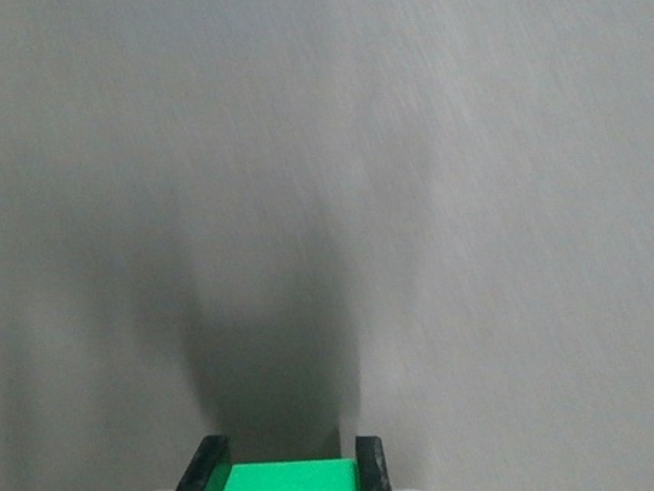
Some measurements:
Guess how far the spot at (191,352) is from the lens. Report lengths in mm.
170 millimetres
Find the depth of the spot at (402,364). Report lengths in mm.
171 millimetres
Depth to the spot at (133,378), please. Report lengths in mm.
170 millimetres
Range to the spot at (576,186), in mm?
167 millimetres
In this picture, how far from the camera is the spot at (355,22), in mm?
164 millimetres
Is the spot at (25,450) less than 83 millimetres from the camera? Reply YES or NO.
NO
How far from the camera would you say the spot at (6,5) is, in mm?
164 millimetres
